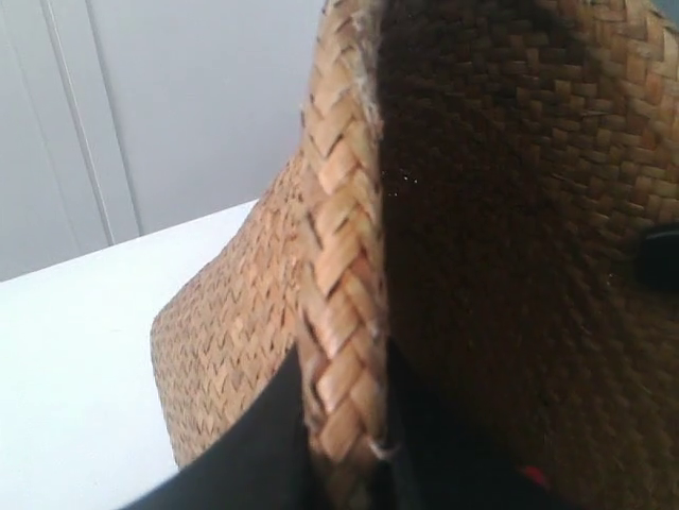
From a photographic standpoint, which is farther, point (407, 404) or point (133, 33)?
point (133, 33)

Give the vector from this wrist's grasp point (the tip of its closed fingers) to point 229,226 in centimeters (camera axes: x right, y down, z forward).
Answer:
(-15.1, -3.8, 60.5)

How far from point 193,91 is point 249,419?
58.2 centimetres

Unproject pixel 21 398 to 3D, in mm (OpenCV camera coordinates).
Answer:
(-287, 152, 480)

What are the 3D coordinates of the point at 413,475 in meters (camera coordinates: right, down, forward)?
(0.009, 0.030, 0.066)

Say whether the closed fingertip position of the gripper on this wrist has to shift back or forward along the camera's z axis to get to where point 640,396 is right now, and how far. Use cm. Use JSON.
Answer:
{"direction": "forward", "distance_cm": 5.3}

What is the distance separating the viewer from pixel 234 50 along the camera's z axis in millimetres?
610

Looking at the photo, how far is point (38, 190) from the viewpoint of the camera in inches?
22.60

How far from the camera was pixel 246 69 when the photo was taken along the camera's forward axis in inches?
24.82

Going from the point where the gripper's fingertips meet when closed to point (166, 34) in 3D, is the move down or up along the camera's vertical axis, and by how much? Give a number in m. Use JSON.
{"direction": "up", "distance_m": 0.241}

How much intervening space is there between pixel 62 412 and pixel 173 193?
0.948ft

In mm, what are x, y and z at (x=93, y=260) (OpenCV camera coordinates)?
(-302, 36, 651)

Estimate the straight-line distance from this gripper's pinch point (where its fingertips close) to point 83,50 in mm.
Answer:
523

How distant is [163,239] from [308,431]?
2.160 ft

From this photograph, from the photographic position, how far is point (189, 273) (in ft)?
2.093

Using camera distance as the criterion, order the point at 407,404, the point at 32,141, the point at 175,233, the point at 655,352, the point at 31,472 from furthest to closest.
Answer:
1. the point at 175,233
2. the point at 32,141
3. the point at 31,472
4. the point at 655,352
5. the point at 407,404

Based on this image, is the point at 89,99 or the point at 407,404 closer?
the point at 407,404

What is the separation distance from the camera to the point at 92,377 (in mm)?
502

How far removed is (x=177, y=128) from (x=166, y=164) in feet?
0.158

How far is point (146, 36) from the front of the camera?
21.64 inches

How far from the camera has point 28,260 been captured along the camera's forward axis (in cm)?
60.7

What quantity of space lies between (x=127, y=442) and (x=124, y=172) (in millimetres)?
307

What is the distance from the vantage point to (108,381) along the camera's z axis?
1.636 ft

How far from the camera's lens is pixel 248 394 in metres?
0.151

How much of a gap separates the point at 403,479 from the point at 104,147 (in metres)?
0.598

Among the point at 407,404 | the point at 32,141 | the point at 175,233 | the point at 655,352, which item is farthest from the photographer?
the point at 175,233
